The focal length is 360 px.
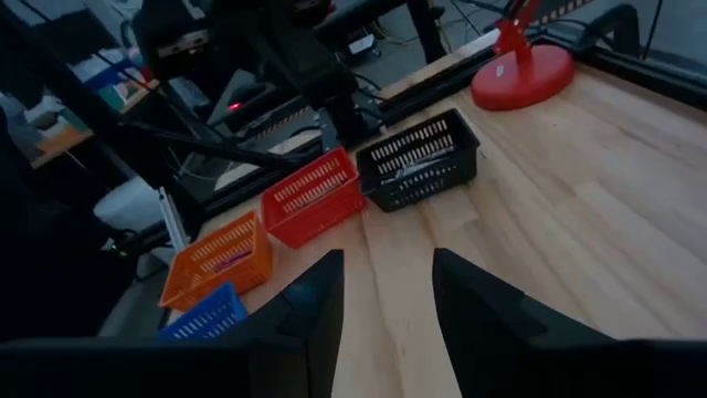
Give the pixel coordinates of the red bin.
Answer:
(315,199)

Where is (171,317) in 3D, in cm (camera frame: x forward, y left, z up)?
(53.6, 27.9, -17.7)

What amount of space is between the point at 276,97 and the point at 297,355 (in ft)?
3.475

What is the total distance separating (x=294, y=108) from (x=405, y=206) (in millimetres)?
694

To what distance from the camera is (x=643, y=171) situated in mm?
351

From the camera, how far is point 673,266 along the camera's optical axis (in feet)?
0.908

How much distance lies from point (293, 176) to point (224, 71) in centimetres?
24.9

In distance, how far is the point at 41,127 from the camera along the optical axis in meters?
1.889

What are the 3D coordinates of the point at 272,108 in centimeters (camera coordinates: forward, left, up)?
(105.6, 24.9, 26.8)

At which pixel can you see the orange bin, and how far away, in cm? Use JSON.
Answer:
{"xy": [215, 260], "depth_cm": 56.7}

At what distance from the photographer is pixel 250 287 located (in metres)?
0.491

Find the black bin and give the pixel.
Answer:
[425,160]

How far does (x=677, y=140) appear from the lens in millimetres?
359

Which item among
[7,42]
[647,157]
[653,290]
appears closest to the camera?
[653,290]

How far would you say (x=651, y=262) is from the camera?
0.940 feet

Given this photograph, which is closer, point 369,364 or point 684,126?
point 369,364

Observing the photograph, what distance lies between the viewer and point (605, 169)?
373mm

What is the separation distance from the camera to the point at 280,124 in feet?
3.462

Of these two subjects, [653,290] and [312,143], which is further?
[312,143]

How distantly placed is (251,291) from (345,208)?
172 millimetres
